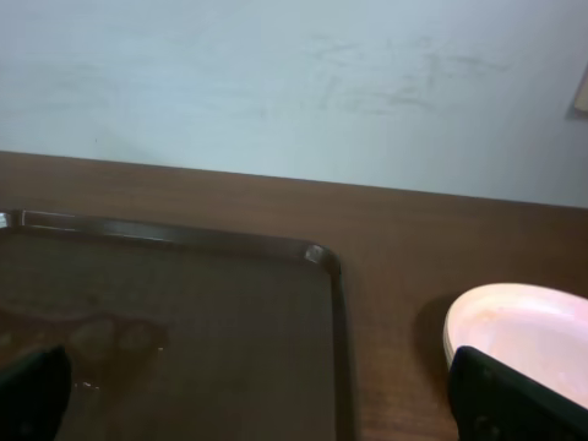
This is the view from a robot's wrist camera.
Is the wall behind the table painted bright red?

No, the wall behind the table is a pale, whitish colour.

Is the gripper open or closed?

The gripper is open, as its two dark fingers are far apart.

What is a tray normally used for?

A tray is normally used for carrying or holding items such as food and dishes.

Need depth of the spot seen at (555,343) from the camera. Report lengths in millimetres. No need to be exact. Answer in a sentence.

By my estimate, the spot seen at (555,343) is 349 millimeters from the camera.

